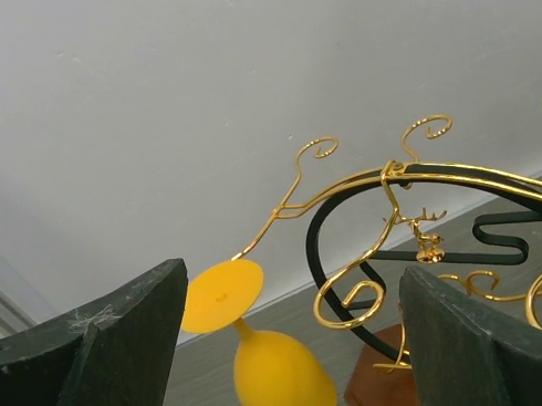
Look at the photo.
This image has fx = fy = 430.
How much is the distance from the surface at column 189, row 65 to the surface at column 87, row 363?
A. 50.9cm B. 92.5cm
A
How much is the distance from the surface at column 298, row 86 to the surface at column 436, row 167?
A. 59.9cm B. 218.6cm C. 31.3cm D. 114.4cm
C
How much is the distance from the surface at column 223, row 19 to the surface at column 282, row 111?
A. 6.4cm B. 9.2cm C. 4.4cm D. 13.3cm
D
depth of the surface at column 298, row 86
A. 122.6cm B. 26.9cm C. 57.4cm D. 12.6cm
C
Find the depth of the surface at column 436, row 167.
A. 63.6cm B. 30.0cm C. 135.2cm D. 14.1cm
B
